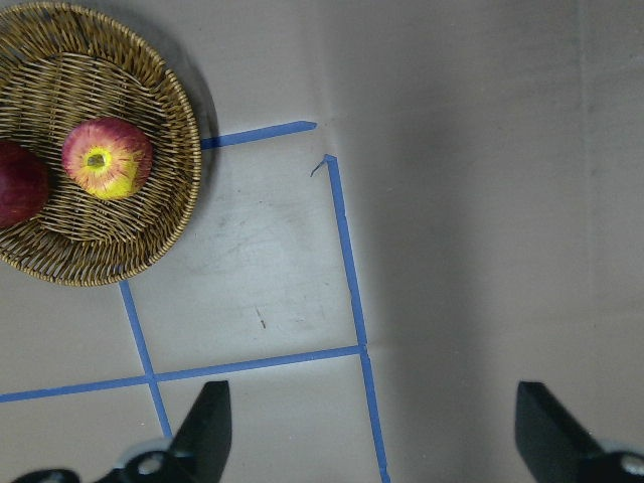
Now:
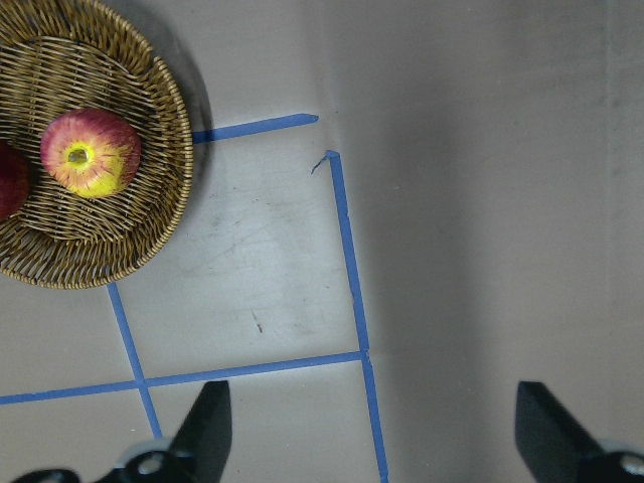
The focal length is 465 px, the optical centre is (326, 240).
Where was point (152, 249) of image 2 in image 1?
[163, 247]
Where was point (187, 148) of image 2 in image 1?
[196, 153]
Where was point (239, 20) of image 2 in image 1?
[244, 36]
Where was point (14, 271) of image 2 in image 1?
[34, 269]
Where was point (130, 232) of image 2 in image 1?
[142, 233]
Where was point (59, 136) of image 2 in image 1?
[80, 142]
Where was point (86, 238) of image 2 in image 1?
[100, 239]
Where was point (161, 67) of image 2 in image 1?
[172, 80]
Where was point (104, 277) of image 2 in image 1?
[117, 274]
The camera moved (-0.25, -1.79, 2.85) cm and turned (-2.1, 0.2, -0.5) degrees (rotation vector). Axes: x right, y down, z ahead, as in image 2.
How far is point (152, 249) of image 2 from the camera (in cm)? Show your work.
Match in image 1: (163, 247)
Lens distortion: small
Without the rotation = (163, 247) rotated by (2.1, -0.2, 0.5) degrees = (161, 229)
Disparity in y = 229 - 249 = -20 px
Pixels from centre = 229 - 240 = -11 px
Depth = (focal length × move down - pixels from centre × move ahead) / disparity = (465 × (-1.79) - (-11) × 2.85) / (-20) = (-832.35 - (-31.35)) / (-20) = -801 / (-20) = 40.0 cm
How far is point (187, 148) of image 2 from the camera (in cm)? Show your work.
Match in image 1: (196, 153)
Lens distortion: small
Without the rotation = (196, 153) rotated by (2.1, -0.2, 0.5) degrees = (194, 134)
Disparity in y = 134 - 148 = -14 px
Pixels from centre = 134 - 240 = -106 px
Depth = (focal length × move down - pixels from centre × move ahead) / disparity = (465 × (-1.79) - (-106) × 2.85) / (-14) = (-832.35 - (-302.1)) / (-14) = -530.25 / (-14) = 37.9 cm
